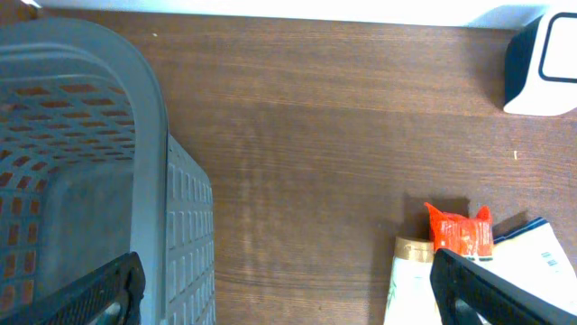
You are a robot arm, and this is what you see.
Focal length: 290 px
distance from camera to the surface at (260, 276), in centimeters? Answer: Somewhere near 41.4 cm.
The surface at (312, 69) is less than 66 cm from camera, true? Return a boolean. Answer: True
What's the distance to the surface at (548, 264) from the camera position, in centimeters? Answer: Roughly 37.1 cm.
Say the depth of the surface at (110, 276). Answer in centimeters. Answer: 7.8 cm from the camera.
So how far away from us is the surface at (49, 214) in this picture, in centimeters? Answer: The surface at (49, 214) sits about 40.5 cm away.
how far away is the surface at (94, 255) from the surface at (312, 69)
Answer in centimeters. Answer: Around 41.9 cm.
